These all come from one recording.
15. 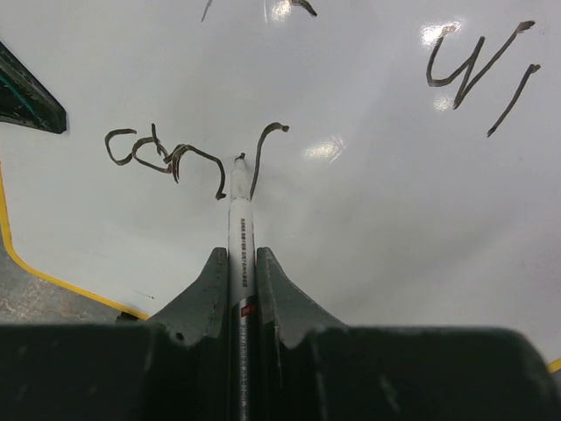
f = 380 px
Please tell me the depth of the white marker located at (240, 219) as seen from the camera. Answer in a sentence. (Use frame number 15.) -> The estimated depth of the white marker located at (240, 219) from the camera is 146 mm.
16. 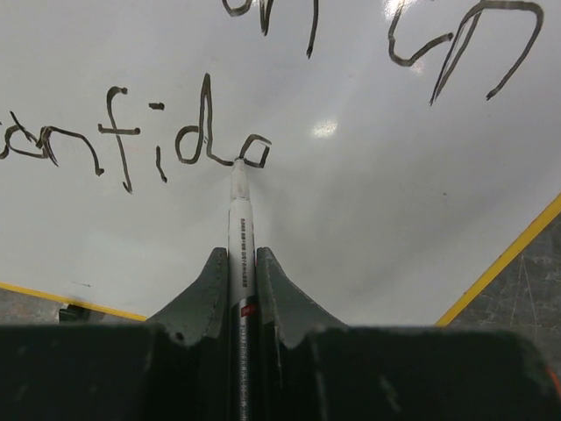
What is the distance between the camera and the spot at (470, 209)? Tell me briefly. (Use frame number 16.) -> The depth of the spot at (470, 209) is 185 mm.
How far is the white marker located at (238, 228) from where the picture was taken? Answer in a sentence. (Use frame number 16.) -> The camera sees the white marker located at (238, 228) at a depth of 143 mm.
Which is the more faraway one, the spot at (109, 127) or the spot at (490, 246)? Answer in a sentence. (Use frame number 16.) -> Depth comparison of the spot at (109, 127) and the spot at (490, 246): the farther is the spot at (490, 246).
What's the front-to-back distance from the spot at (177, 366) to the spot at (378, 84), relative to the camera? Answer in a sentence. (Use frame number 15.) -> The spot at (378, 84) is more remote from the camera than the spot at (177, 366) by 113 mm.
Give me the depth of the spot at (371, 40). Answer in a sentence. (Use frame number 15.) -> By my estimate, the spot at (371, 40) is 138 mm from the camera.
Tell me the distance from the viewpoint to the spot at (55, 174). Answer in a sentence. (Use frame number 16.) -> From the lens, the spot at (55, 174) is about 193 mm away.
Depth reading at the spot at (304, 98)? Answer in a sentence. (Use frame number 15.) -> The distance between the lens and the spot at (304, 98) is 155 mm.
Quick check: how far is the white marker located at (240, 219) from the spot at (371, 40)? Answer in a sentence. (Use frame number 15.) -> A string stretched from the white marker located at (240, 219) to the spot at (371, 40) would measure 81 mm.
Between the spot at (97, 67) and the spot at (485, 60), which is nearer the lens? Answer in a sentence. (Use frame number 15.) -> Comparing how far the spot at (485, 60) and the spot at (97, 67) are from the camera, the nearer is the spot at (485, 60).
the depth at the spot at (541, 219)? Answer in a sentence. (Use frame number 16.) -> The distance between the lens and the spot at (541, 219) is 185 mm.
